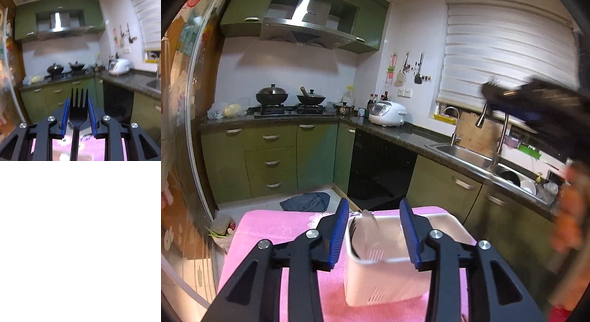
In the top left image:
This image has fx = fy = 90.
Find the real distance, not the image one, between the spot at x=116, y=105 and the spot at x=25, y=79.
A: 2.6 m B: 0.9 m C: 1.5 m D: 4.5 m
C
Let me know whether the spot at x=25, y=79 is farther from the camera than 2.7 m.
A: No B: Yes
A
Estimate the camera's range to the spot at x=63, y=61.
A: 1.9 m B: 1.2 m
A
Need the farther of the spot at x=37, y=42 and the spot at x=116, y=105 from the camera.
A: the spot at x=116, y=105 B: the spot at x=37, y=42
B
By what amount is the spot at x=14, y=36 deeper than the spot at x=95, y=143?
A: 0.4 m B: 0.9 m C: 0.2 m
B
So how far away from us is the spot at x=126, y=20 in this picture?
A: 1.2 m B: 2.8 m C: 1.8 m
A
